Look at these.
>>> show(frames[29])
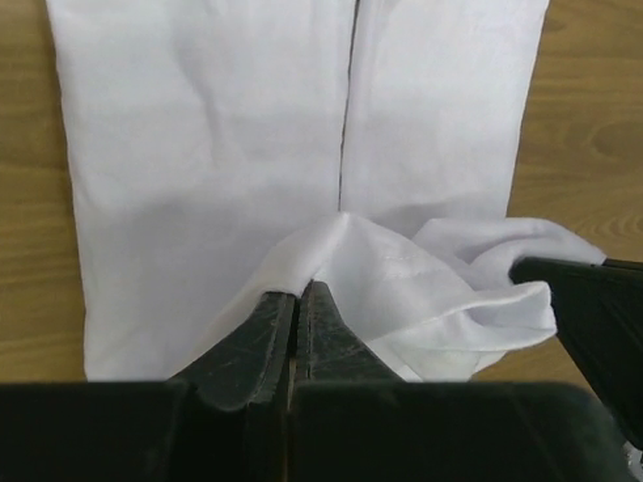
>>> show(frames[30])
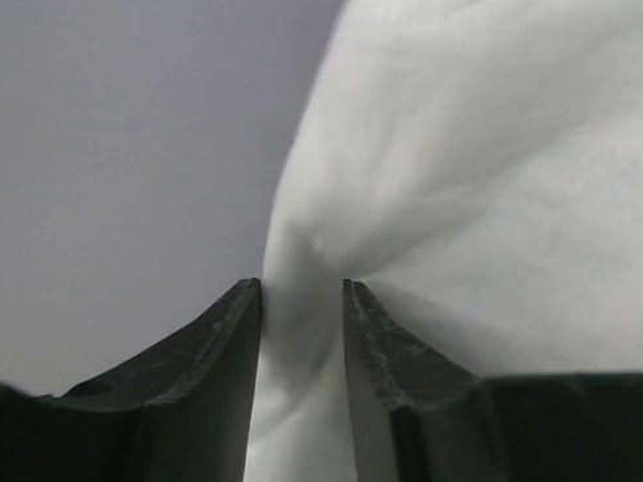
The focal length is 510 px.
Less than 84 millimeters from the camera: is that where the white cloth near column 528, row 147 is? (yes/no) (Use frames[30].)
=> no
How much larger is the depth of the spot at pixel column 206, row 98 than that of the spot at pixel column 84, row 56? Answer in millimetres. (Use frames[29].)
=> 27
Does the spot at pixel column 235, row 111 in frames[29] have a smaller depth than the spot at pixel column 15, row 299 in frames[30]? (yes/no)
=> no
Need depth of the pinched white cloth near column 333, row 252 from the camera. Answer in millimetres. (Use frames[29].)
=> 160
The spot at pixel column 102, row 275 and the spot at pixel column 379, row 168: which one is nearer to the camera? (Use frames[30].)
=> spot at pixel column 379, row 168
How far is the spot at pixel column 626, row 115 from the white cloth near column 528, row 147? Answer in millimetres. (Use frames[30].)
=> 23
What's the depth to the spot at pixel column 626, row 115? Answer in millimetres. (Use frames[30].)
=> 122
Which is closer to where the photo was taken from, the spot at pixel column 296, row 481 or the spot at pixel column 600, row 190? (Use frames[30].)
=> spot at pixel column 600, row 190
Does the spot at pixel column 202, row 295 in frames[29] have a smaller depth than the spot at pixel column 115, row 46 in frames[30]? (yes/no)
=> no
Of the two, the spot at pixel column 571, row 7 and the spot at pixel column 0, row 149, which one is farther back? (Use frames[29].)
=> spot at pixel column 571, row 7
